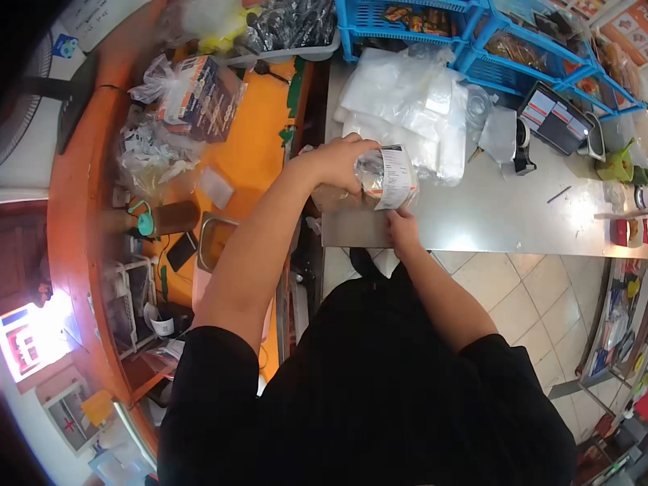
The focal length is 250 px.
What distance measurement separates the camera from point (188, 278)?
30.42 inches

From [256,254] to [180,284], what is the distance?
2.127ft

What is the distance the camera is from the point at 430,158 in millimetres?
543

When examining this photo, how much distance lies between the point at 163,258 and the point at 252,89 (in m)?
0.67

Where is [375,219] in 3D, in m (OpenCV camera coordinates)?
(0.129, -0.060, 0.617)

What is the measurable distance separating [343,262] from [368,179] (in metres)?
1.09

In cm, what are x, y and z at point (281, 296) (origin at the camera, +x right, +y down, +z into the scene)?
(-12.6, 15.4, 71.4)

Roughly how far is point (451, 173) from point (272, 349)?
28.18 inches

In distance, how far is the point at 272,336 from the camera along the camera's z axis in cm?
70.1

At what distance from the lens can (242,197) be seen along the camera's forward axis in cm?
68.0

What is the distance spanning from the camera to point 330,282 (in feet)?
5.03

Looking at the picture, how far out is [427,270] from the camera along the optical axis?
45.6 cm

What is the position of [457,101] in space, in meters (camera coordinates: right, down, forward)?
(0.338, -0.387, 0.513)

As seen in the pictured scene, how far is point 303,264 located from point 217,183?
0.88 m

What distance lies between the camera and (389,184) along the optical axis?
18.39 inches

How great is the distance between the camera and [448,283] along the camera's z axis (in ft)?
1.41

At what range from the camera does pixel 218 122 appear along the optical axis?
61.8cm
